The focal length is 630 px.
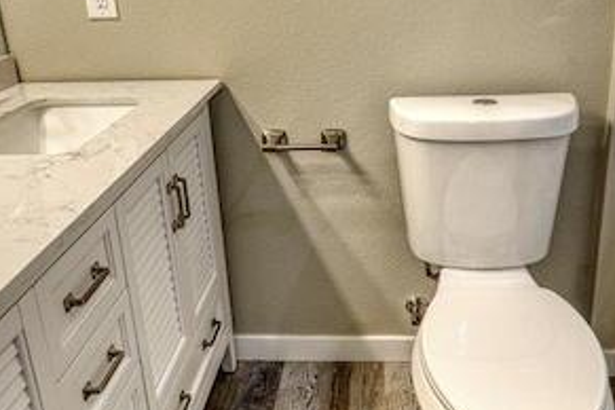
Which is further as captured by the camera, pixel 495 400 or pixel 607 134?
pixel 607 134

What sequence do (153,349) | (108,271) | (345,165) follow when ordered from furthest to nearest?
(345,165) > (153,349) > (108,271)

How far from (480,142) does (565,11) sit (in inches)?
15.8

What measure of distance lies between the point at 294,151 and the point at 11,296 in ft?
3.20

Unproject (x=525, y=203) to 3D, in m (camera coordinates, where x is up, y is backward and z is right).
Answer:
(0.01, -1.45, 0.52)

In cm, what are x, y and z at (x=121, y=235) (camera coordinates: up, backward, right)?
(-5, -114, -32)

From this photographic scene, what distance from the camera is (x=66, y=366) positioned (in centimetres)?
98

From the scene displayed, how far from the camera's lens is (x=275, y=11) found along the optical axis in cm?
153

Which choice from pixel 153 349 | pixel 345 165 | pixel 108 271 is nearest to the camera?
pixel 108 271

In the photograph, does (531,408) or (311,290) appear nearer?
(531,408)

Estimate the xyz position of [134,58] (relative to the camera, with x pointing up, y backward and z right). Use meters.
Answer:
(0.39, -1.64, -0.45)

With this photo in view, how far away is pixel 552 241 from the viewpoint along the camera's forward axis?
5.59 ft

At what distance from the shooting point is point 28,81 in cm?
171

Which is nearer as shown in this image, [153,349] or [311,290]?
[153,349]

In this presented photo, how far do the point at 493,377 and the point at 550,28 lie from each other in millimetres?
834

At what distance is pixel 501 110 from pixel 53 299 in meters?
0.98

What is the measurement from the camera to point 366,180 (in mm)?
1695

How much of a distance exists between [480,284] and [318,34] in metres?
0.73

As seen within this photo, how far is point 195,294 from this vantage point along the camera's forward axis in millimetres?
1588

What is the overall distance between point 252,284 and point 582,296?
3.12 feet

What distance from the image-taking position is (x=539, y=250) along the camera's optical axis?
1527 millimetres

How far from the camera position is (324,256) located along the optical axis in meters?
1.81

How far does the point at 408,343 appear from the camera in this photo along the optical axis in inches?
75.0
